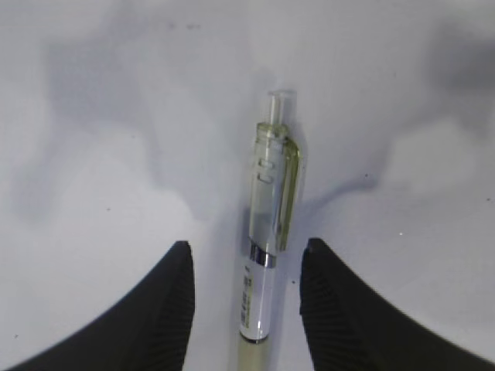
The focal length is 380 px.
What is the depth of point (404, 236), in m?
0.146
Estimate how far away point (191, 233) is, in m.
0.148
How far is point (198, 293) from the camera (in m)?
0.156
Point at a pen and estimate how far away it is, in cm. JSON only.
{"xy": [277, 154], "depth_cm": 12.8}
